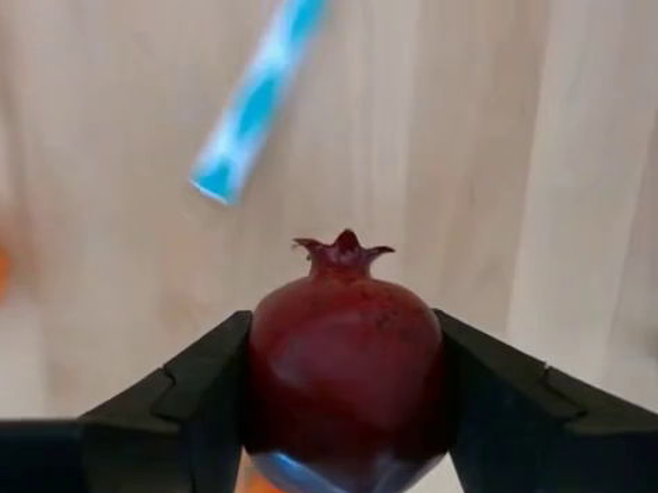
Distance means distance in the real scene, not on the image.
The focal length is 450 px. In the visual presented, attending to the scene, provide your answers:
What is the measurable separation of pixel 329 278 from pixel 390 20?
11.2 cm

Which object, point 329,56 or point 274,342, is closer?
point 274,342

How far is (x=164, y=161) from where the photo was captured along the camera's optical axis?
0.529 feet

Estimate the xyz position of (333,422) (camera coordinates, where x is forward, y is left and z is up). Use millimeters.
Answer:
(80, -1, -32)

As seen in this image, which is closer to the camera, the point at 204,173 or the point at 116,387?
the point at 204,173

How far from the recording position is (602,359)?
0.211 meters

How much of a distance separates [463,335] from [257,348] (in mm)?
40

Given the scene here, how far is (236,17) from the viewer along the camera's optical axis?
0.154 m

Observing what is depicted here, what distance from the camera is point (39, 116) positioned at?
151 millimetres

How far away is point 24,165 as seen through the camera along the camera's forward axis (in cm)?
15.3

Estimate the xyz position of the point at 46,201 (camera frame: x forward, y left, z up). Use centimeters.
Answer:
(15.7, 10.4, 1.7)

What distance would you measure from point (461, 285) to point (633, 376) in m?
0.098

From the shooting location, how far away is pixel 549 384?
6.9 cm

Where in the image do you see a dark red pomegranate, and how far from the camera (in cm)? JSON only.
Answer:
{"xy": [345, 366], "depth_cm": 8.2}

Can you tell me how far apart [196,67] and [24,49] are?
0.058 m

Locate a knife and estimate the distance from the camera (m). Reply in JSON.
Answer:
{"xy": [254, 101], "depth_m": 0.153}

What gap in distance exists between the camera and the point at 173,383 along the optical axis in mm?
65

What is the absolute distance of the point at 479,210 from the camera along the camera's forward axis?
0.185m

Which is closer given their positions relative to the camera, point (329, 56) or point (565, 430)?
point (565, 430)

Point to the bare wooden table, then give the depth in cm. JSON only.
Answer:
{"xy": [53, 124], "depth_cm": 15.2}
